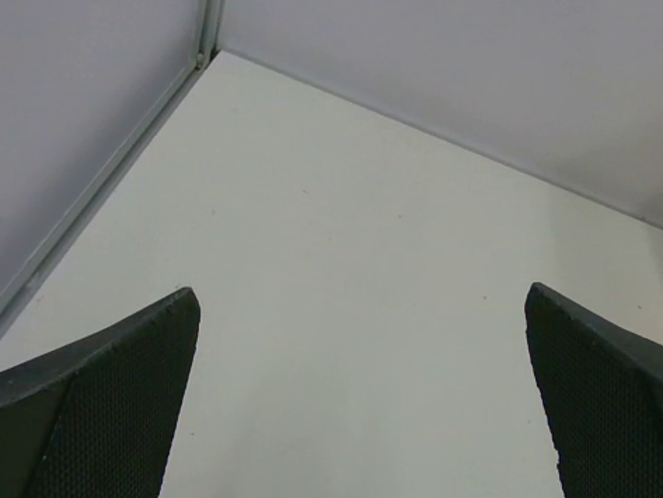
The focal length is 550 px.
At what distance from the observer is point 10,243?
1.733 feet

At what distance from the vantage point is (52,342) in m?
0.492

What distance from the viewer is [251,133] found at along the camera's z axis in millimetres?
738

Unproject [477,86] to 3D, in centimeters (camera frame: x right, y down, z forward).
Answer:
(22.1, -24.7, 81.2)

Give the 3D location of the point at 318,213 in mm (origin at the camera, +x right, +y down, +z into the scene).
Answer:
(-15, -44, 681)

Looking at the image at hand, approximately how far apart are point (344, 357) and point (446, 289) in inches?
6.74

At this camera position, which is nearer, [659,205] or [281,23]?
[281,23]

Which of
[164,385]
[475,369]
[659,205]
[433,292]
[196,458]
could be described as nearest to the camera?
[164,385]

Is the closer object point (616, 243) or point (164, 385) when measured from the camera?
point (164, 385)

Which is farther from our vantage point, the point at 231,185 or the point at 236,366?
the point at 231,185

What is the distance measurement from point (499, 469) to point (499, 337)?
0.515ft

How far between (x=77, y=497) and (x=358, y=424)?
1.502 feet

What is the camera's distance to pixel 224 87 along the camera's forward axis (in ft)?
2.568

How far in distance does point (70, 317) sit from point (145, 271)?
81 millimetres

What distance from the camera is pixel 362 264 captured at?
0.652m

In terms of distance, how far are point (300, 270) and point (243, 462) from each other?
0.216 meters

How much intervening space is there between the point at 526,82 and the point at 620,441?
31.19 inches

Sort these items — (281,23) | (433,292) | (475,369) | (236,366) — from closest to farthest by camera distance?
(236,366) → (475,369) → (433,292) → (281,23)

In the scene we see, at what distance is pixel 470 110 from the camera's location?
2.770 feet

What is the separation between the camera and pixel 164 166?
0.656 metres

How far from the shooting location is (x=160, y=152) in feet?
2.197

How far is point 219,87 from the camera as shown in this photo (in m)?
0.779

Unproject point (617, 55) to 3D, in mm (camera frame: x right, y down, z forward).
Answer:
(400, -271, 733)
